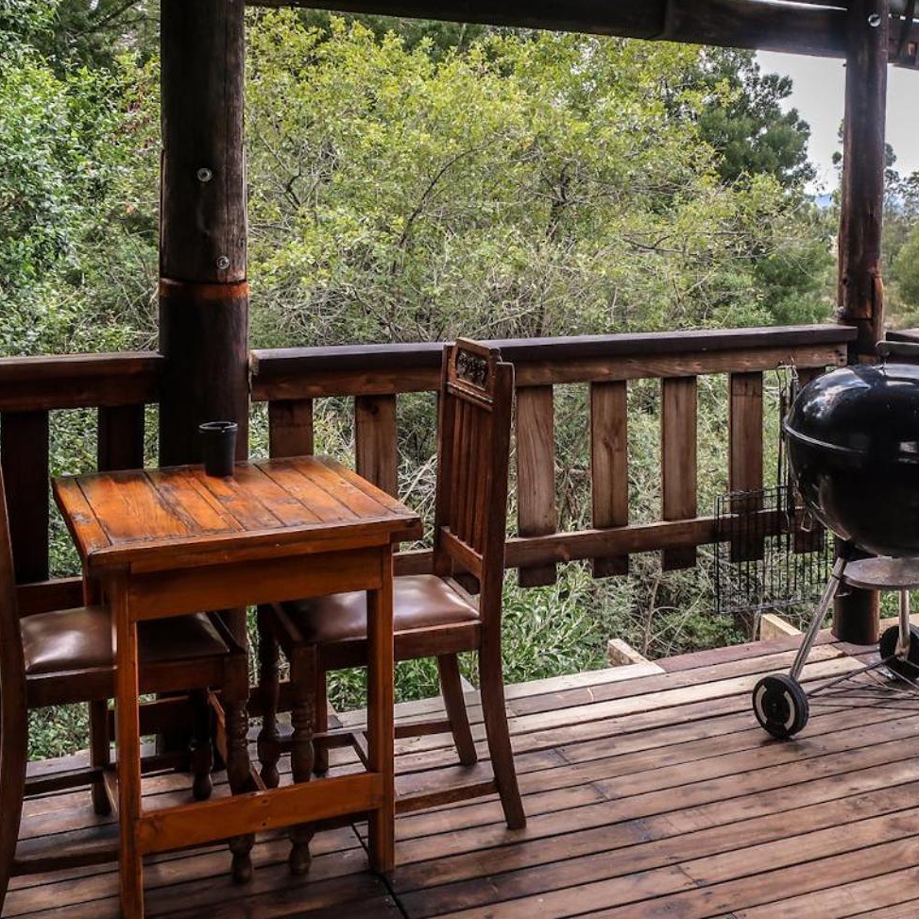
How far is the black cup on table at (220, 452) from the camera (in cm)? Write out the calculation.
Edges: (219, 420), (219, 478)
Real size ≈ 12.3 cm
Size in the image = 478 − 420 = 58 px
Focal length ≈ 1150 px
Distance = focal length × real size ÷ size in the image = 1150 × 12.3 ÷ 58 = 243.9 cm
